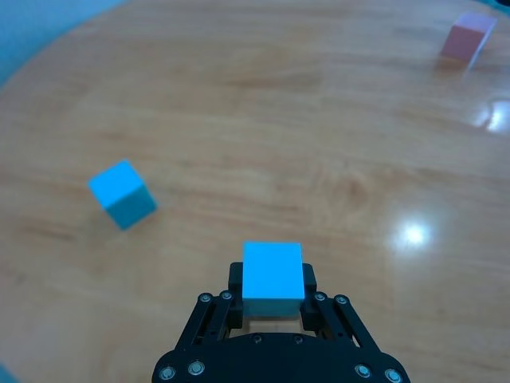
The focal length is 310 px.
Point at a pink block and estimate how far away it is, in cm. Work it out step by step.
Location: (470, 32)
Endpoints: (452, 27), (483, 44)
Apparent size = √((483 - 452)² + (44 - 27)²) = 35 px
Actual size ≈ 3.3 cm
Depth = focal length × actual size / apparent size = 310 × 3.3 / 35 = 29.2 cm
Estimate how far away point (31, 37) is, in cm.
40.2
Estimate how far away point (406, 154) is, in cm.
24.8
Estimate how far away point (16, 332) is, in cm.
18.8
